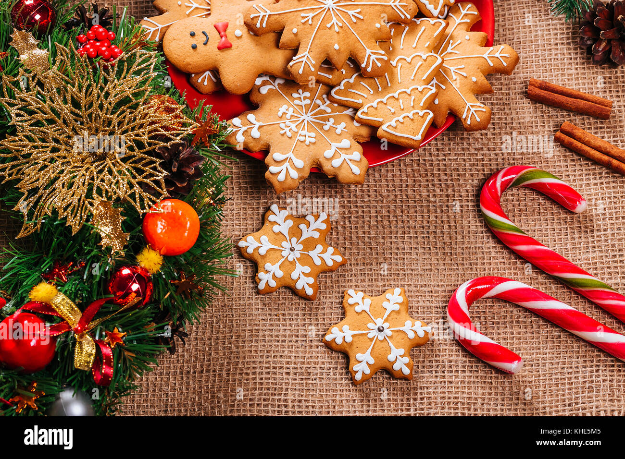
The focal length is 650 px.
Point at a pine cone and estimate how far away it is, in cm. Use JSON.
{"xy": [179, 167], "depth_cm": 41.9}
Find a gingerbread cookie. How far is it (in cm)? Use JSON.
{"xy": [301, 133], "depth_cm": 50.5}
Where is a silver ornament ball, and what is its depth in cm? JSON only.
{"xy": [71, 404], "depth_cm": 43.1}
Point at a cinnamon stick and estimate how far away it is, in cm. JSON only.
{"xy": [568, 92], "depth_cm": 54.4}
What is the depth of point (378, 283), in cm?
53.3
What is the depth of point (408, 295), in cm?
53.3
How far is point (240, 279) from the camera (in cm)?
52.7
